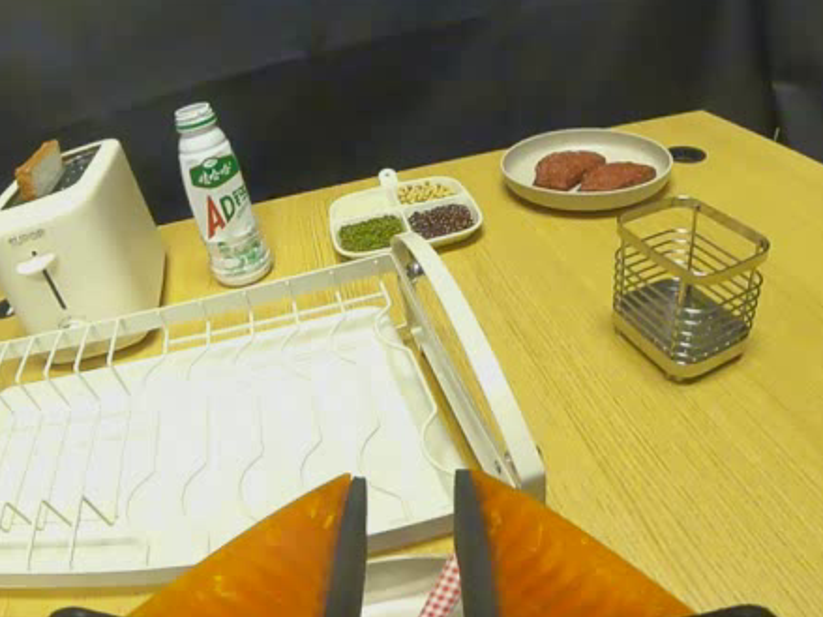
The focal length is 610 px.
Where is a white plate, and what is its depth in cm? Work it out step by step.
Location: (589, 137)
Edge pixels: (503, 169), (670, 169)
Size in the image = 670 − 503 = 167 px
Real size ≈ 19.5 cm
Depth = focal length × real size / size in the image = 610 × 19.5 / 167 = 71.2 cm
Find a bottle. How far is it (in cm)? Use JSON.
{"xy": [205, 156], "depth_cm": 53.2}
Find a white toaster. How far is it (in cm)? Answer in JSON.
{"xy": [72, 246], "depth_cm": 44.6}
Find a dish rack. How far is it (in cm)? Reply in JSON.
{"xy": [89, 466], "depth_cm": 36.4}
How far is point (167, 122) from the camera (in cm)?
79.4
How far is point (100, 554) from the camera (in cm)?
29.3
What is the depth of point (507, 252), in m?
0.58
